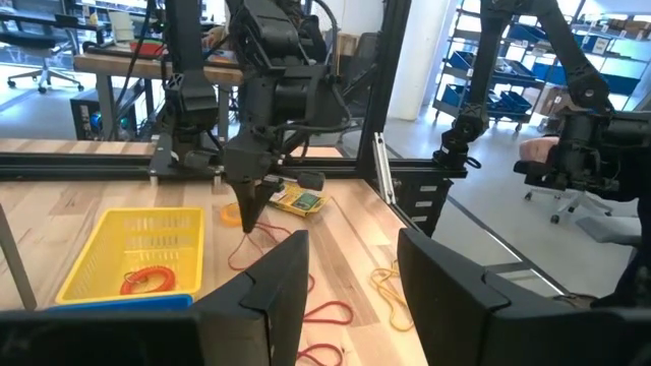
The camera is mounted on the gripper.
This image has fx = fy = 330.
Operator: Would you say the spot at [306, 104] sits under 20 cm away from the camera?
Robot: No.
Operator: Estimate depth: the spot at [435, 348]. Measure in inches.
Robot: Roughly 3.1 in.
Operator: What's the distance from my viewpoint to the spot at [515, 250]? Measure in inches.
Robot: Roughly 81.7 in.
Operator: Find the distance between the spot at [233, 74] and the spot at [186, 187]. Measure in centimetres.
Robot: Roughly 128.5 cm.
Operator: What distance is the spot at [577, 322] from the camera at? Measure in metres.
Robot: Roughly 0.040 m.
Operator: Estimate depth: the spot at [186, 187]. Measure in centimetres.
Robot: Roughly 58.3 cm.
